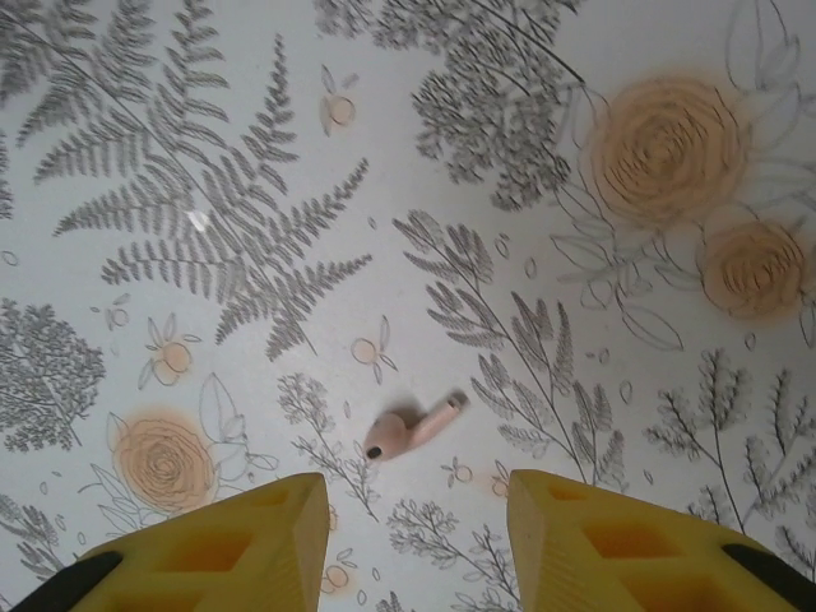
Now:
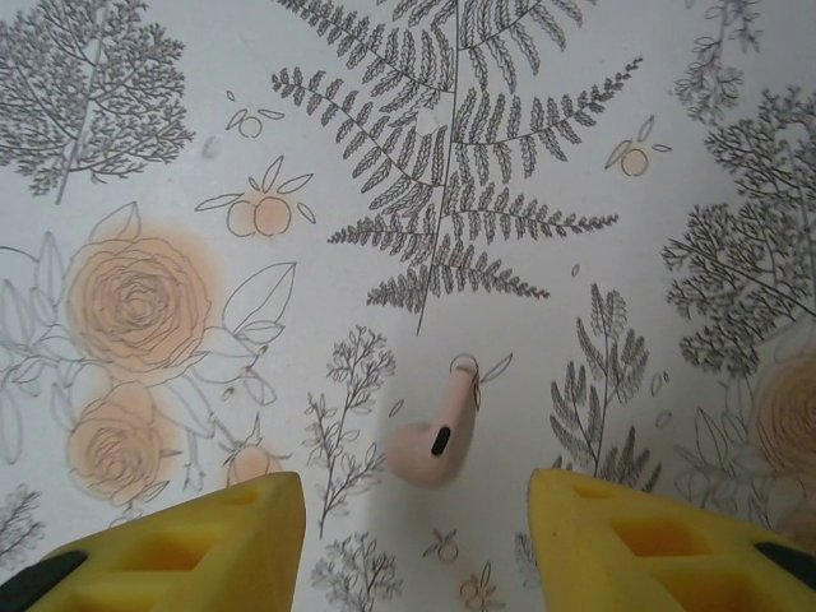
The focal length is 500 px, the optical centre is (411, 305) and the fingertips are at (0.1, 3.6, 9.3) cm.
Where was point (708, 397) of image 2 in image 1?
[550, 222]
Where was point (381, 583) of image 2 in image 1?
[439, 522]
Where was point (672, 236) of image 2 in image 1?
[414, 132]
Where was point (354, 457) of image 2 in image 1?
[351, 459]
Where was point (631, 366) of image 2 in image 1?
[472, 251]
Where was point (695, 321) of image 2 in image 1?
[489, 177]
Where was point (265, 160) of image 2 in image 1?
[144, 328]
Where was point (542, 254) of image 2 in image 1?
[341, 232]
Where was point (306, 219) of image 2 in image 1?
[195, 342]
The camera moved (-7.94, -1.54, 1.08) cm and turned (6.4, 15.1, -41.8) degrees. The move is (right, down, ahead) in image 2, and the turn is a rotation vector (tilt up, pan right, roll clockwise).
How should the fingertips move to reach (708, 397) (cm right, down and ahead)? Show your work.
Match in image 1: (550, 222)
Lens distortion: small
Without the rotation = (550, 222) rotated by (-6.4, -15.1, 41.8) degrees = (425, 340)
Shift in x = 425 - 708 = -283 px
Pixels from centre = 425 - 411 = 14 px
Depth = (focal length × move right - pixels from centre × move ahead) / shift = (500 × (-7.94) - 14 × 1.08) / (-283) = (-3970 - 15.12) / (-283) = -3985.12 / (-283) = 14.1 cm
Right of the camera = (x - centre x) × depth / focal length = (708 - 411) × 14.1 / 500 = 8.4 cm
Down from the camera = (y - centre y) × depth / focal length = (397 - 305) × 14.1 / 500 = 2.6 cm
From the fingertips = (right, down, depth) - fingertips = (8.4, 2.6, 14.1) - (0.1, 3.6, 9.3) = (8.3, -1.0, 4.8) cm
Would closing now pinch that exact spot? no
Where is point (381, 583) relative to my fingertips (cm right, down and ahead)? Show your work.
Match in image 1: (439, 522)
Lens distortion: small
Without the rotation = (439, 522) rotated by (-6.4, -15.1, 41.8) degrees = (121, 512)
Shift in x = 121 - 381 = -260 px
Pixels from centre = 121 - 411 = -290 px
Depth = (focal length × move right - pixels from centre × move ahead) / shift = (500 × (-7.94) - (-290) × 1.08) / (-260) = (-3970 - (-313.2)) / (-260) = -3656.8 / (-260) = 14.1 cm
Right of the camera = (x - centre x) × depth / focal length = (381 - 411) × 14.1 / 500 = -0.8 cm
Down from the camera = (y - centre y) × depth / focal length = (583 - 305) × 14.1 / 500 = 7.8 cm
From the fingertips = (right, down, depth) - fingertips = (-0.8, 7.8, 14.1) - (0.1, 3.6, 9.3) = (-0.9, 4.2, 4.8) cm
Would closing now pinch that exact spot? no
